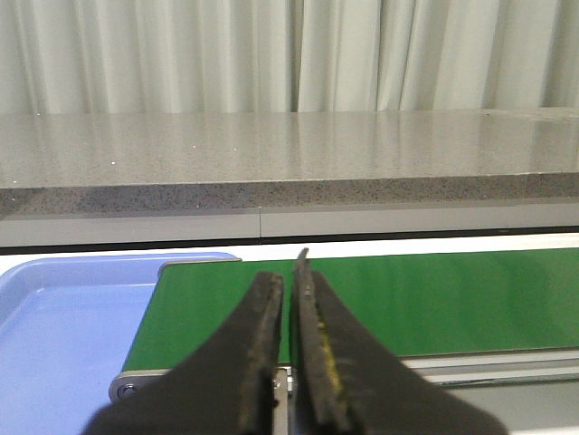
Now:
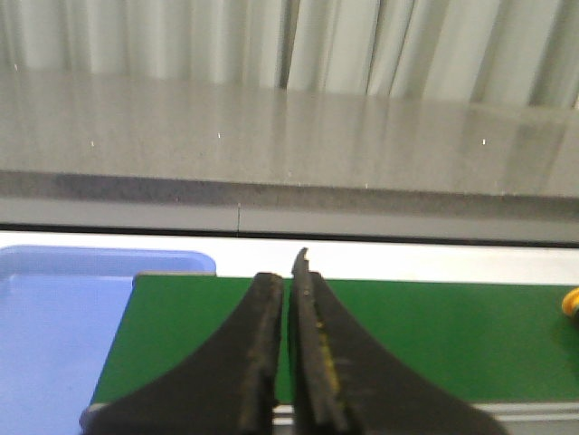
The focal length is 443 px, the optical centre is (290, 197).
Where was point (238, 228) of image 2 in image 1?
[261, 235]
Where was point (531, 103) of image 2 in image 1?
[544, 104]
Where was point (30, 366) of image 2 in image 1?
[58, 365]
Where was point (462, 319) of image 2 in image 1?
[503, 283]
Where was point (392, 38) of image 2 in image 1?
[396, 53]
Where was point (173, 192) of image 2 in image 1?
[193, 198]
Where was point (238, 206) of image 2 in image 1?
[259, 209]
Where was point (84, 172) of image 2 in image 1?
[106, 184]
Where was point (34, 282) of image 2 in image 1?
[61, 292]
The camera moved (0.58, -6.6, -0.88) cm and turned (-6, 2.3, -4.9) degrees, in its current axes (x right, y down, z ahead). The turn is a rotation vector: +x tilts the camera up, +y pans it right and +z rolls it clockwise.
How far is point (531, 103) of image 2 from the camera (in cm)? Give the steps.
Match in image 1: (544, 104)
Lens distortion: small
Corrected for the turn = (544, 104) rotated by (6, -2.3, 4.9) degrees = (536, 79)
Shift in y = 79 - 103 = -24 px
Pixels from centre = 79 - 197 = -118 px
Depth = (focal length * move down - pixels from centre * move ahead) / shift = (443 * (-6.6) - (-118) * (-0.88)) / (-24) = (-2923.8 - 103.84) / (-24) = -3027.64 / (-24) = 126.2 cm
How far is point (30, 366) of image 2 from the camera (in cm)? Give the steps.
Match in image 1: (58, 365)
Lens distortion: small
Corrected for the turn = (58, 365) rotated by (6, -2.3, 4.9) degrees = (31, 296)
Shift in y = 296 - 366 = -70 px
Pixels from centre = 296 - 197 = 99 px
Depth = (focal length * move down - pixels from centre * move ahead) / shift = (443 * (-6.6) - 99 * (-0.88)) / (-70) = (-2923.8 - (-87.12)) / (-70) = -2836.68 / (-70) = 40.5 cm
